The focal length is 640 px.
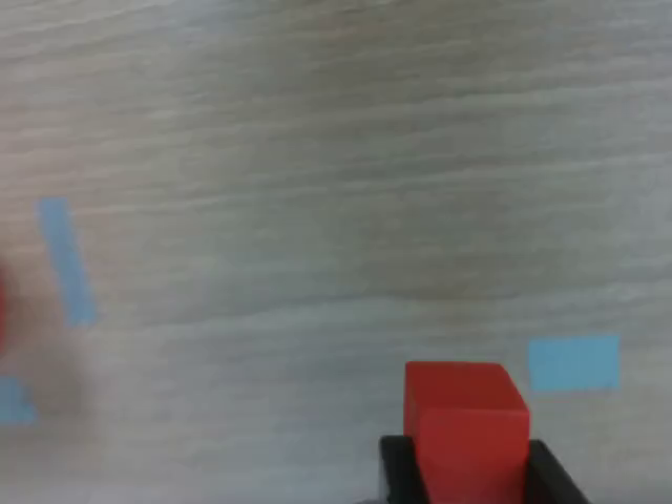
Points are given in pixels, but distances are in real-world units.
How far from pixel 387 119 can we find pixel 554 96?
4.6 cm

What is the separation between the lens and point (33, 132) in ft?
0.645

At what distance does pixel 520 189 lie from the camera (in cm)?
18.8

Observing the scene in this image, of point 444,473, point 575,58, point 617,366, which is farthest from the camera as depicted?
point 617,366

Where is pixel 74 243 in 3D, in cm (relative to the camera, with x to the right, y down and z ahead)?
(-8.4, -0.4, 20.7)

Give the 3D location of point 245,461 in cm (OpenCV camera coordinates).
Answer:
(-3.2, 7.3, 22.7)

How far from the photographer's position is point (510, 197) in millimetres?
189

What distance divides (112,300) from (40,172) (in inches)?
1.81

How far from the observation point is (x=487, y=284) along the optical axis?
198 millimetres

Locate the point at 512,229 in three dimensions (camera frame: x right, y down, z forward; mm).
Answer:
(53, -7, 192)

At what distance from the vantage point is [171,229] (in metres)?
0.203

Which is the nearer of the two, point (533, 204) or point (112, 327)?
point (533, 204)

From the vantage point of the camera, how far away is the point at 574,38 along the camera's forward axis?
174 mm

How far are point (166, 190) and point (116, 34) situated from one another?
46 mm

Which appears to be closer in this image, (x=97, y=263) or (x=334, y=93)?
(x=334, y=93)

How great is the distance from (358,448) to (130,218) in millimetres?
108

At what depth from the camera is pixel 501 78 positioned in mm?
179

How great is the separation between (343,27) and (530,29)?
5.0 centimetres

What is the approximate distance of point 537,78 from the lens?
0.178m

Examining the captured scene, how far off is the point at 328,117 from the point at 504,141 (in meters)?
0.051

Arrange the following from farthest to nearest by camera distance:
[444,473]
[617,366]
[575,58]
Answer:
[617,366]
[575,58]
[444,473]

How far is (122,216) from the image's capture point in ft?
0.665

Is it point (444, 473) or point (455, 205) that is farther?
point (455, 205)
